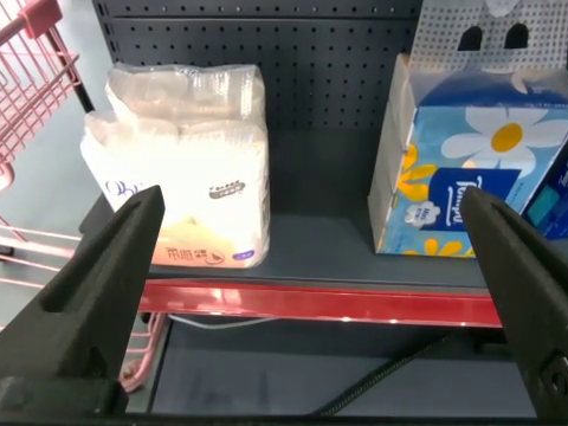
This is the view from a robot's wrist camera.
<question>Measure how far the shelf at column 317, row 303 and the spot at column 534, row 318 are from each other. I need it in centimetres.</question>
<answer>Roughly 32.4 cm</answer>
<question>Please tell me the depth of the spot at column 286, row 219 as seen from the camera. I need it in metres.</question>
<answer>Roughly 0.458 m</answer>
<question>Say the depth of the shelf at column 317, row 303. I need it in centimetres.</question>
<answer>Roughly 40.6 cm</answer>
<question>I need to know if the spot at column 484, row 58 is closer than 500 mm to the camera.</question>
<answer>Yes</answer>
